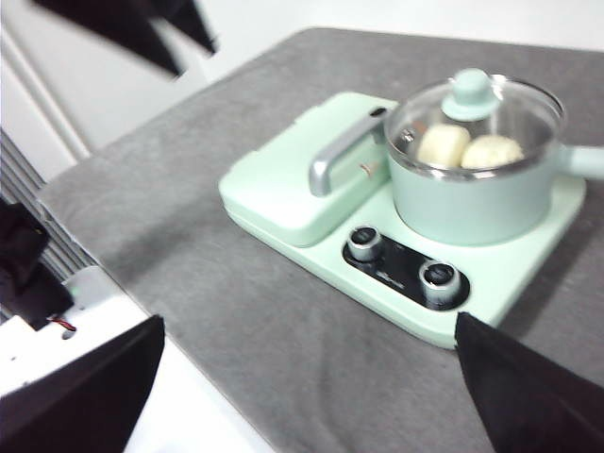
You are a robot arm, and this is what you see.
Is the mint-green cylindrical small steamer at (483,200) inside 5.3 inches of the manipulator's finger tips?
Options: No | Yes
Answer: No
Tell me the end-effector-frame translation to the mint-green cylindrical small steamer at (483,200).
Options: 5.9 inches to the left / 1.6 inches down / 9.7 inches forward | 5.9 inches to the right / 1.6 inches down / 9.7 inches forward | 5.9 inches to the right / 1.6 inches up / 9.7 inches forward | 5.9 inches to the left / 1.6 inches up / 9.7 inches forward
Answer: 5.9 inches to the right / 1.6 inches down / 9.7 inches forward
